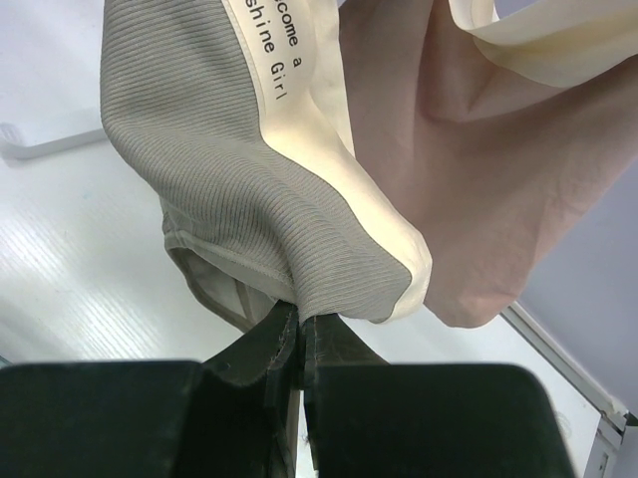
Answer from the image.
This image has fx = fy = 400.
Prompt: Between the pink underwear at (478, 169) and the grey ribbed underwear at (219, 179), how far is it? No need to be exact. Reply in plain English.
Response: ~17 centimetres

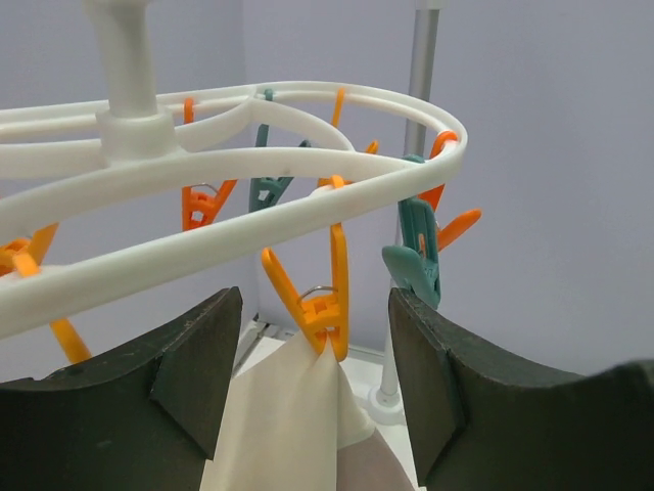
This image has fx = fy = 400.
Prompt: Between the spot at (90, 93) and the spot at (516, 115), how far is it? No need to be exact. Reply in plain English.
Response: ~51 centimetres

